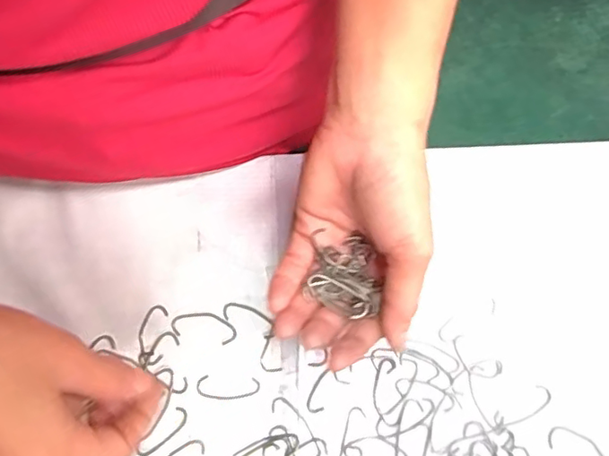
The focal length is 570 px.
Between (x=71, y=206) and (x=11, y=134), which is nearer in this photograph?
(x=11, y=134)

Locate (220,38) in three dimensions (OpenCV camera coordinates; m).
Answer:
(-0.040, -0.090, 0.267)

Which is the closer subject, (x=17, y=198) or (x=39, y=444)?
(x=39, y=444)

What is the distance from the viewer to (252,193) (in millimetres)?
361

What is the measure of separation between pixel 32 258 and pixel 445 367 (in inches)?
10.16

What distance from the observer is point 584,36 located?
3.918 feet

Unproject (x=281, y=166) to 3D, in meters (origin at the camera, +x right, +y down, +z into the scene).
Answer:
(-0.015, -0.040, 0.365)

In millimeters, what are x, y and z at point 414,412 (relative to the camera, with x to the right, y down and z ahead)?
(65, 107, 332)

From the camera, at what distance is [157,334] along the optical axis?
0.346 m

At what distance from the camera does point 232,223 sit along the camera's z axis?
358 millimetres

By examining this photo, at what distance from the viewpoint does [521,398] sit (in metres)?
0.333

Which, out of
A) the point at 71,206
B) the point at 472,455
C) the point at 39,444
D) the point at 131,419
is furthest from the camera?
the point at 71,206

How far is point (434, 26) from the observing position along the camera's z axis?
0.256 m

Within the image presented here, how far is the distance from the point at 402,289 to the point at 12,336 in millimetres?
167

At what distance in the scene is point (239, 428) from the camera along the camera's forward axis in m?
0.336

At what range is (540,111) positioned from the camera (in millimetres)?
1189

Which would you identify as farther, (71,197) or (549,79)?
(549,79)

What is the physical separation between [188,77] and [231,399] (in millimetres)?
185

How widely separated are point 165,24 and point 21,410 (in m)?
0.167

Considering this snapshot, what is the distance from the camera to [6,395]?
0.732ft

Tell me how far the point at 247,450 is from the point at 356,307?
0.110 m

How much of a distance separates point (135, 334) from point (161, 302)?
0.93 inches

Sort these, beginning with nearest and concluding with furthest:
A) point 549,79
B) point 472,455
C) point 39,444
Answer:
point 39,444 → point 472,455 → point 549,79
